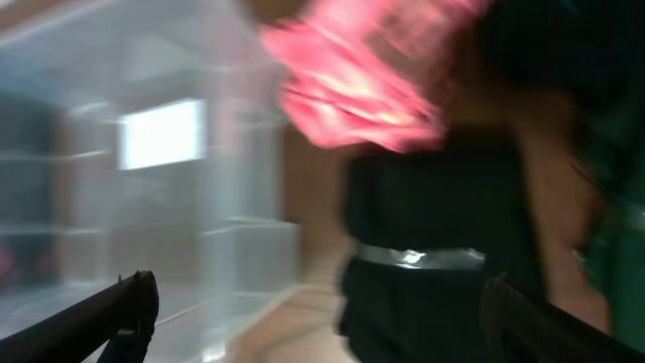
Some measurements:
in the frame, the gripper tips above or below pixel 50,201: below
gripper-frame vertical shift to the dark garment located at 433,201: down: 4.2 cm
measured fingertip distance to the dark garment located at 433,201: 16.7 cm
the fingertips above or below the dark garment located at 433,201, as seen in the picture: below
